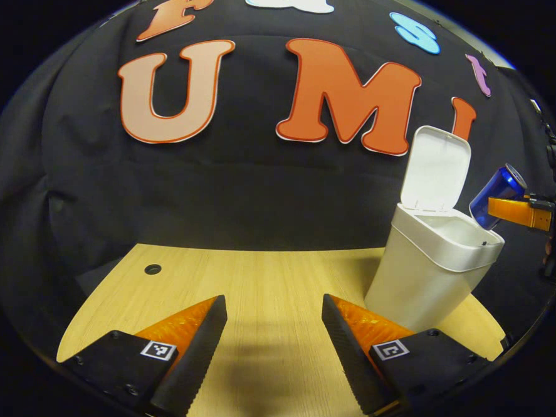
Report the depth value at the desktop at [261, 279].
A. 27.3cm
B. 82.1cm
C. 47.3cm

C

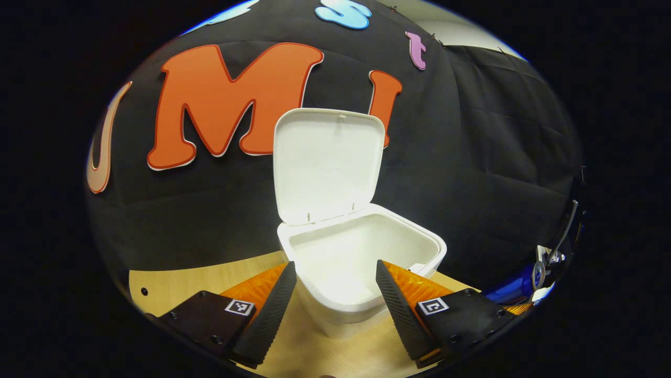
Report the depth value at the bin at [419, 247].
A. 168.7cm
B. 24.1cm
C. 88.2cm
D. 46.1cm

B

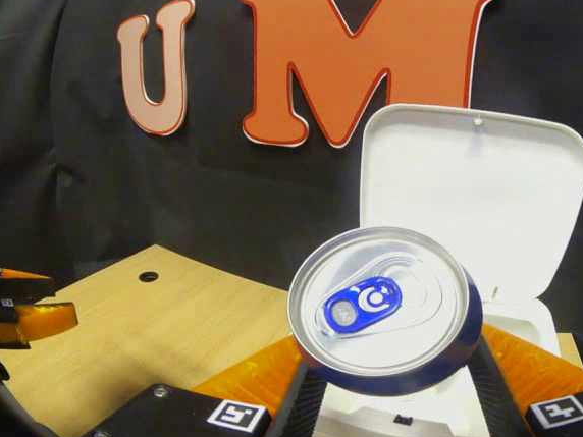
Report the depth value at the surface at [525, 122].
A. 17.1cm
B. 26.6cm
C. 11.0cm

A

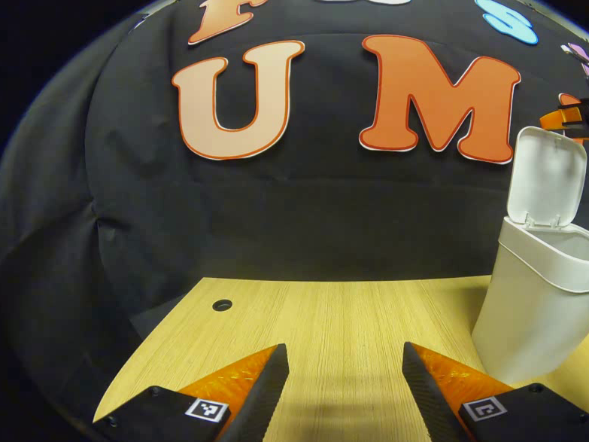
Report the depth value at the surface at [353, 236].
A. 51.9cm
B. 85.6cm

A

